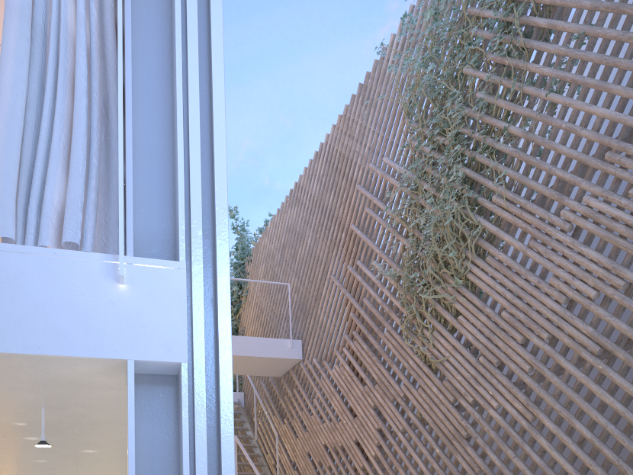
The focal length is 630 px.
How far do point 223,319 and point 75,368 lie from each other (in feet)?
0.80

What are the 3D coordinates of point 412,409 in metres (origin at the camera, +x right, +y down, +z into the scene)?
(0.56, 0.95, 3.59)

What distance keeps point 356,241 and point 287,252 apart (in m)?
1.44

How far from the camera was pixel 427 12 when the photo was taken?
14.1ft

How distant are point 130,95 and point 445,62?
295 centimetres

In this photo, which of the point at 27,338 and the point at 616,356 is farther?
the point at 616,356

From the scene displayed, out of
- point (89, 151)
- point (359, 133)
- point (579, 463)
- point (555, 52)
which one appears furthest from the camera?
point (359, 133)

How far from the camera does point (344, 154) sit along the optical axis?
515 cm

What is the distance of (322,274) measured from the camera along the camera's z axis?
5.20m

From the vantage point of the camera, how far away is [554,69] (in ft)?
9.93

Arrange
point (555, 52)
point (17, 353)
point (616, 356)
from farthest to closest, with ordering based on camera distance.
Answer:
point (555, 52) > point (616, 356) > point (17, 353)

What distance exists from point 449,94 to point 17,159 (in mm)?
2934

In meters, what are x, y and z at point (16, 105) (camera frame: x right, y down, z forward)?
(-0.49, -0.20, 1.20)

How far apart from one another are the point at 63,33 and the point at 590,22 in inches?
92.3

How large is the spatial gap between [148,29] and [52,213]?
1.24 ft

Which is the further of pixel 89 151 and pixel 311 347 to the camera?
pixel 311 347

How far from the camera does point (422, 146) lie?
3927 mm

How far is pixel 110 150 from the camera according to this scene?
127cm

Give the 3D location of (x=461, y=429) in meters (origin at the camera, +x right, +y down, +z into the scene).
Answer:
(0.72, 0.90, 3.02)

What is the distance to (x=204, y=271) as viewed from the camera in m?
1.09

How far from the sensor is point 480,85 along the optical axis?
11.7 ft

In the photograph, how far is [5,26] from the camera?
1271 millimetres

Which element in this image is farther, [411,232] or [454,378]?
[411,232]
